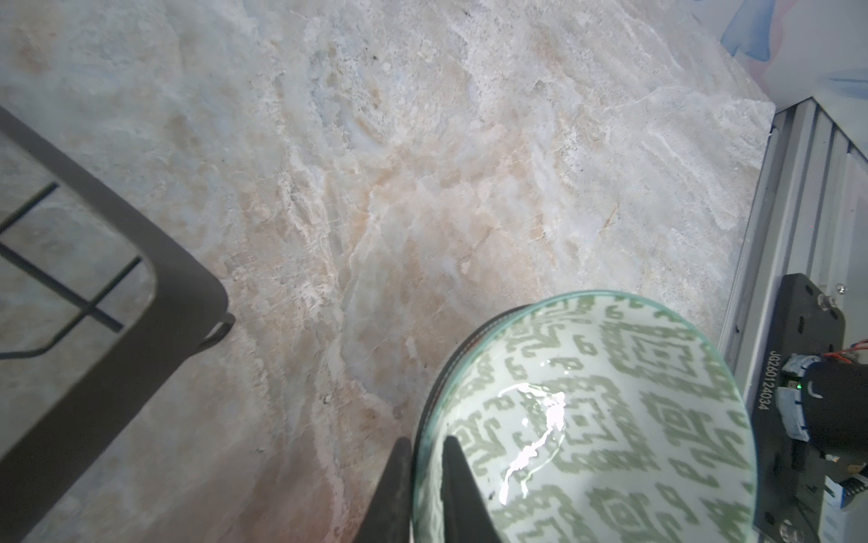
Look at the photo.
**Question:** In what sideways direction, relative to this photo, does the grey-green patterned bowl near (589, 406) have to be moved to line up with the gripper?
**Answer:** Left.

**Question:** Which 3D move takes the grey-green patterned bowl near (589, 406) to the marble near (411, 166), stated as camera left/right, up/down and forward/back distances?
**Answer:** Left 81 millimetres, then up 114 millimetres, then forward 44 millimetres.

